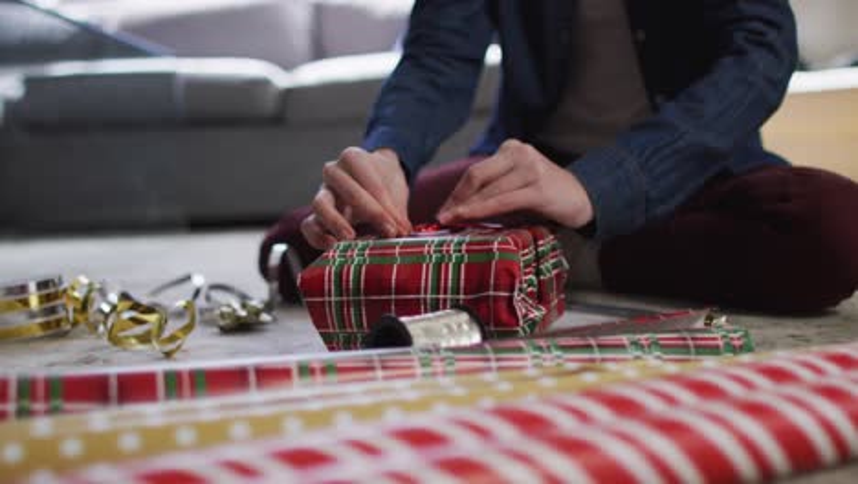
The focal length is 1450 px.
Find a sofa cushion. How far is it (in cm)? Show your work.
Location: (151, 92)
Opposite edges: (11, 103), (283, 81)
Span in pixels = √((283 - 11)² + (103 - 81)²) = 273 px
Actual span ≈ 64.4 cm
Distance from the camera = focal length × actual span / span in pixels = 1450 × 64.4 / 273 = 342.1 cm
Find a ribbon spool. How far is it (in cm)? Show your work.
Location: (428, 330)
Opposite edges: (367, 334), (481, 327)
Span in pixels = √((481 - 367)² + (334 - 327)²) = 114 px
Actual span ≈ 10.0 cm
Distance from the camera = focal length × actual span / span in pixels = 1450 × 10.0 / 114 = 127.2 cm
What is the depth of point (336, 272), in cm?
143.1
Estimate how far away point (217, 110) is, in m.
3.387
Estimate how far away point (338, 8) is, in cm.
399.2
